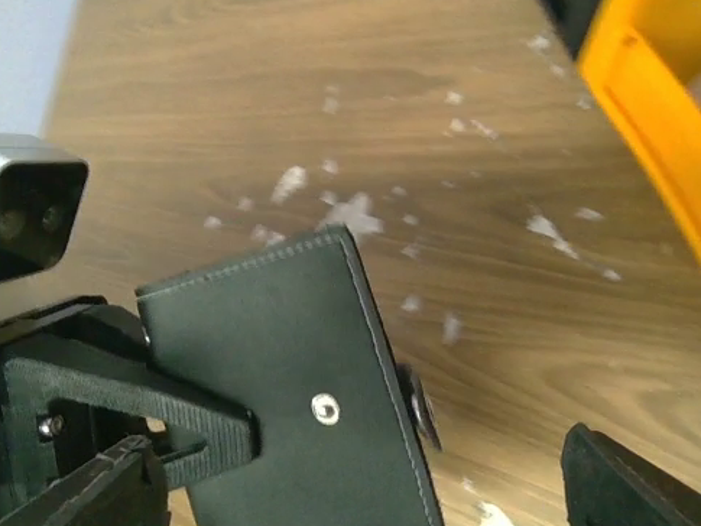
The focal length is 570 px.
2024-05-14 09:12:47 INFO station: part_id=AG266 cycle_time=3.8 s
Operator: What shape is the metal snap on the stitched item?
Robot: It's round, like a small ring.
Operator: Please tell me the depth of the point at (512, 321) as seen from the camera. Give it in centimetres.
Robot: 23.4
Operator: Estimate the camera's range to the point at (97, 187). Give it in centimetres.
Robot: 50.5
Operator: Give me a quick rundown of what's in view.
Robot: A dark, flat item with light stitching and a metal snap is by a black gripper jaw, above a brown wood-grain surface. Pale scraps or marks are scattered across the surface. Part of a yellow-orange container shows at the top right.
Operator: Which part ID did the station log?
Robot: AG266
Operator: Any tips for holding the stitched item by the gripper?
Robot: Grip it firmly but gently near the edge so the material doesn't crease or slip.
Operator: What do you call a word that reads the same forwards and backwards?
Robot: It's called a palindrome, like "level".
